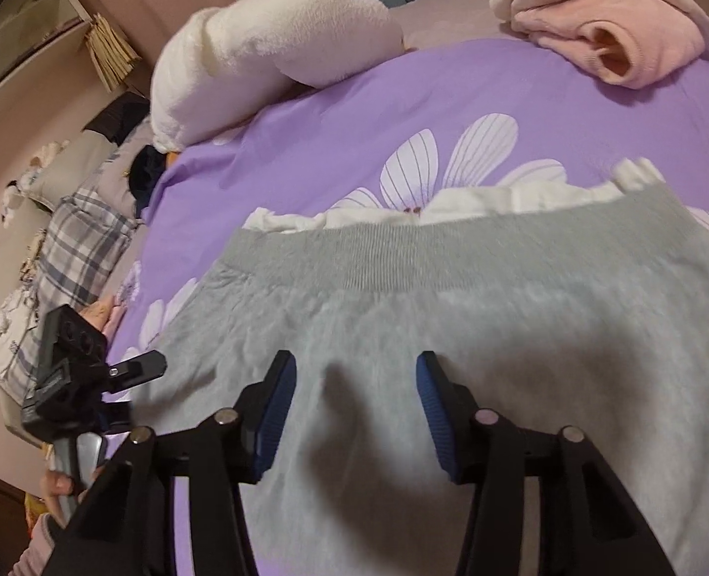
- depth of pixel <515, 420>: 10 cm
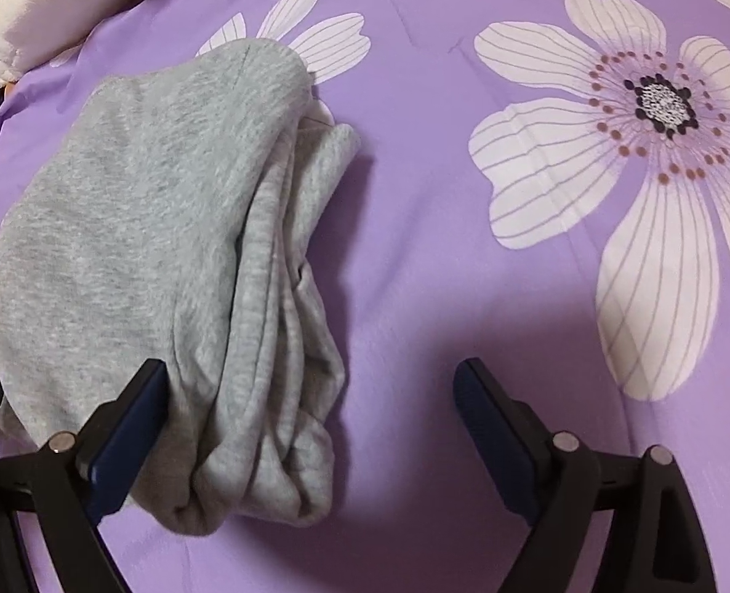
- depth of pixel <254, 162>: 11 cm
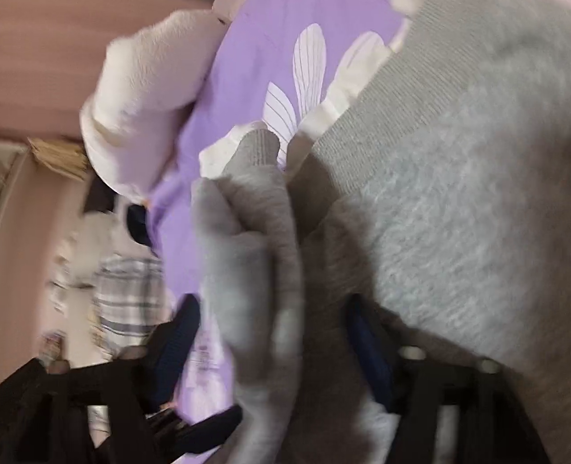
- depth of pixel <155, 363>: 7 cm
